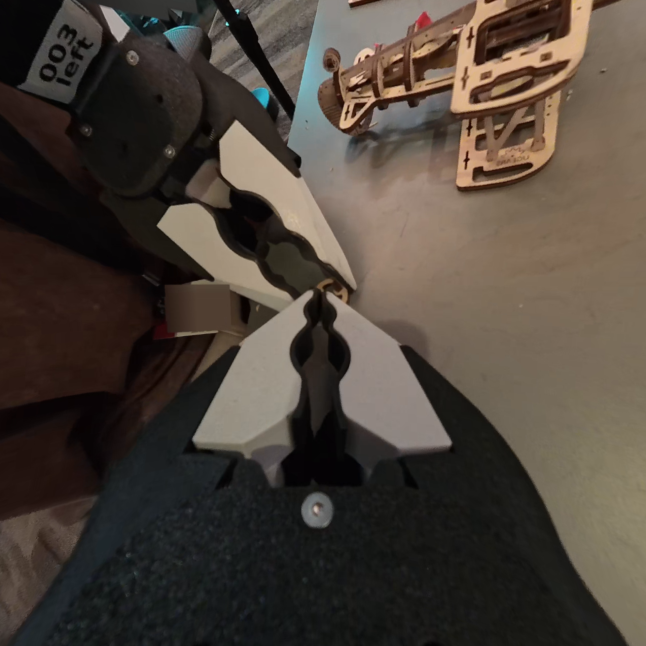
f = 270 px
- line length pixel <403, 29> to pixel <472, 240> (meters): 0.193
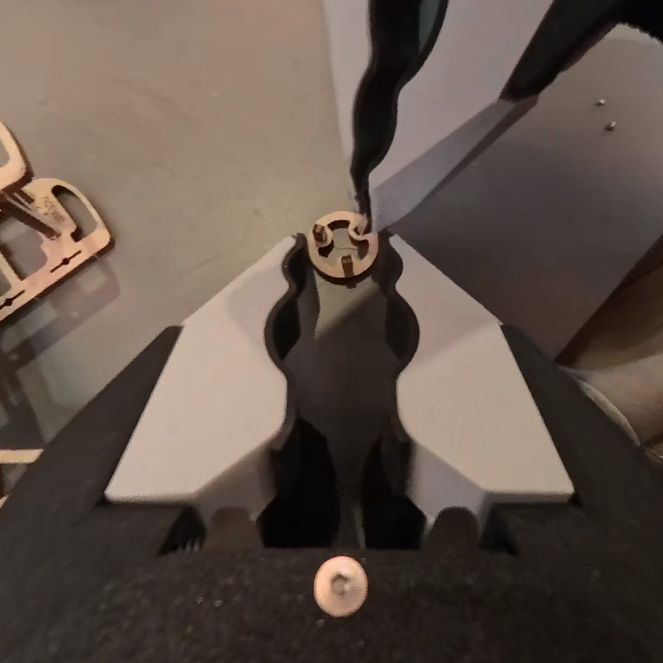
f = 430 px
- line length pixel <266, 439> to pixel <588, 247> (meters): 0.136
